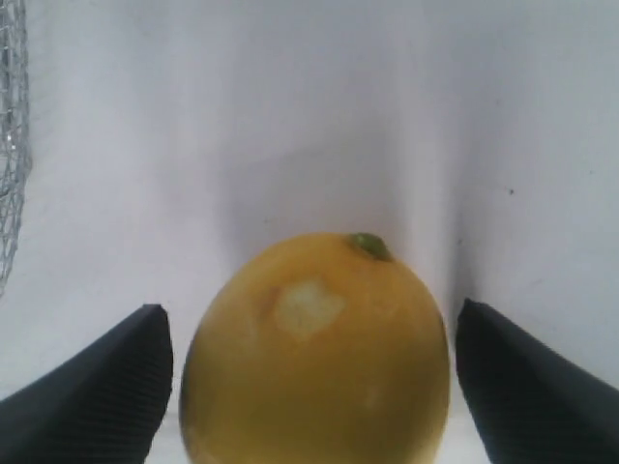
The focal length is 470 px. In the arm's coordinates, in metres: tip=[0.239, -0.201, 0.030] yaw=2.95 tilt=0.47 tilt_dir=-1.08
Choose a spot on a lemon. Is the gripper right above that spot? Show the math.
Lemon: at (314, 358)
Going straight down, the gripper lands at: (314, 337)
Error right in the image: about 0.011 m
Error up in the image: about 0.006 m (measured in the arm's xy plane; from this camera angle, the point appears below the landing spot)
Image right, in the arm's axes = (cos(yaw), sin(yaw)) = (cos(2.95), sin(2.95)) = (-0.982, 0.190)
Image up, in the arm's axes = (-sin(yaw), cos(yaw)) = (-0.190, -0.982)
Move = error right * image right + error up * image up = 0.011 * (-0.982, 0.190) + 0.006 * (-0.190, -0.982) = (-0.012, -0.004) m
New position = tip + move = (0.239, -0.201) + (-0.012, -0.004) = (0.227, -0.205) m
Length of the move = sqrt((-0.012)^2 + (-0.004)^2) = 0.013 m
Lined up (within 0.02 m)? 0.013 < 0.02, so yes
